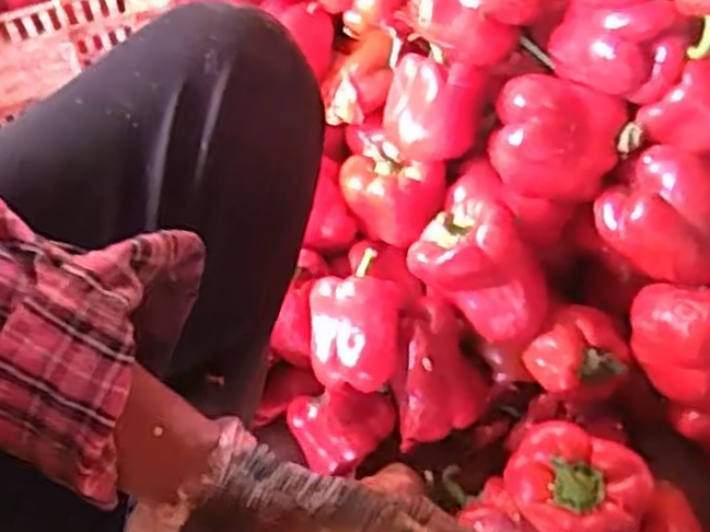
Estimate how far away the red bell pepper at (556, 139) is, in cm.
67.5
